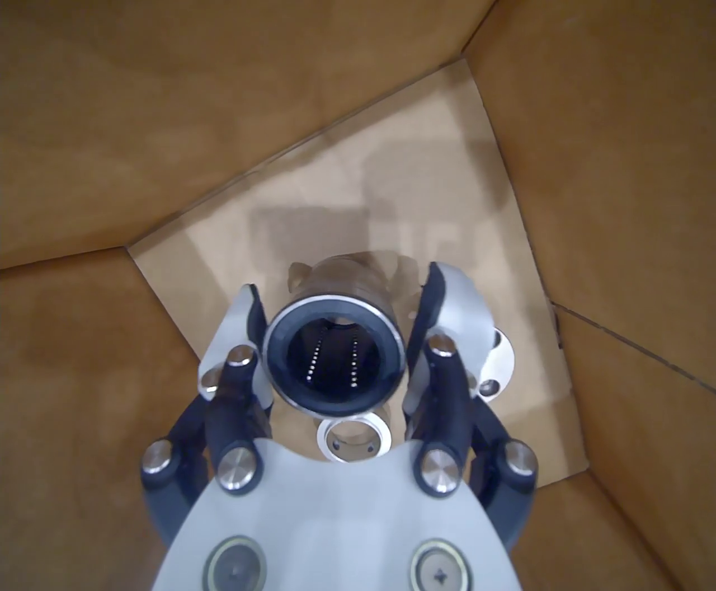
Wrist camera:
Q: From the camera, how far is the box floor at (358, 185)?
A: roughly 142 mm
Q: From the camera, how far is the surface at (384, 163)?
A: roughly 139 mm
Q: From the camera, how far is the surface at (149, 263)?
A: roughly 160 mm
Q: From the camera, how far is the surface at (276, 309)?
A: roughly 164 mm
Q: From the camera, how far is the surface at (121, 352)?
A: roughly 132 mm
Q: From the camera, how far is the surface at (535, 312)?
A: roughly 156 mm
